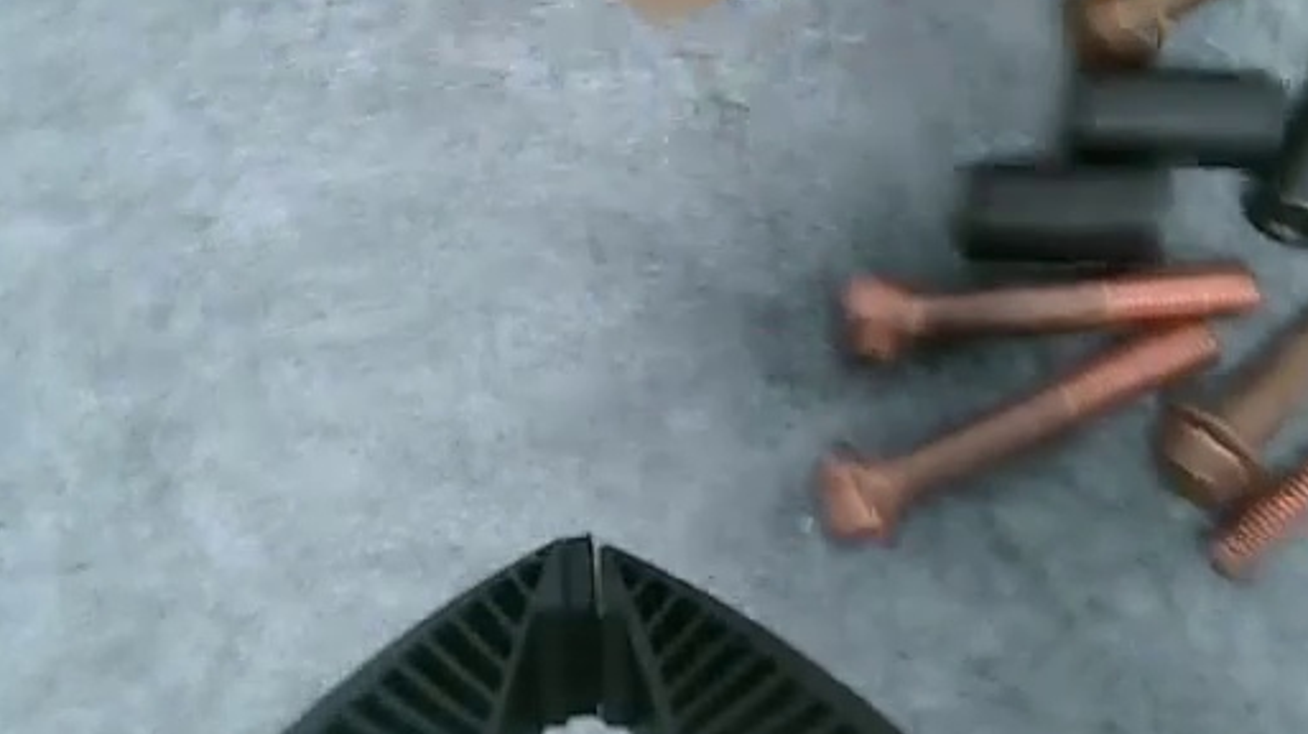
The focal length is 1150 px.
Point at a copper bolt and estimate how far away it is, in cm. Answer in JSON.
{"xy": [868, 495], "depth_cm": 19.9}
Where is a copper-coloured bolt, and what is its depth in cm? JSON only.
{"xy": [1209, 444], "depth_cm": 19.5}
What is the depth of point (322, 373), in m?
0.231
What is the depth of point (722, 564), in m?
0.215
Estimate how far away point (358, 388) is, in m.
0.229
